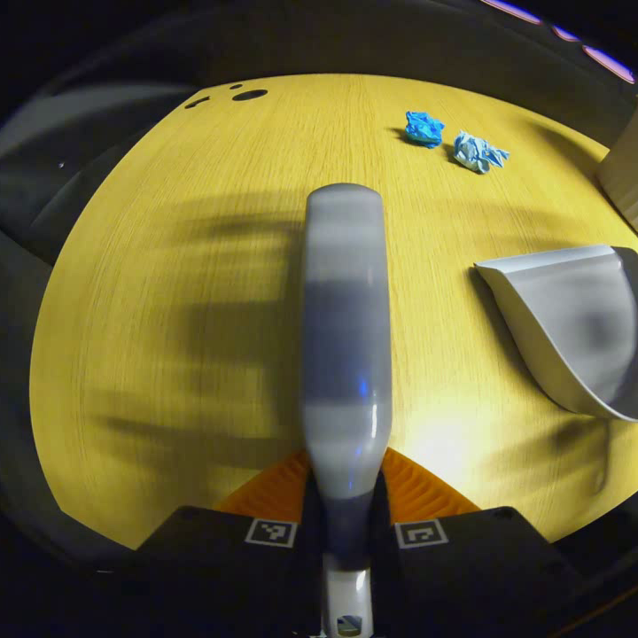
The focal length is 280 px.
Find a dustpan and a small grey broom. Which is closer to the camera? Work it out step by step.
Dustpan: at (579, 328), depth ≈ 16.8 cm
Small grey broom: at (346, 309), depth ≈ 10.9 cm
Compare the depths: 10.9 < 16.8
Closer: small grey broom
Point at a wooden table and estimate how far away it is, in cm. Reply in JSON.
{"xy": [152, 336], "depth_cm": 15.4}
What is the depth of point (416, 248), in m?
0.181
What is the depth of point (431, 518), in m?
0.072
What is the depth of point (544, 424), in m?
0.150
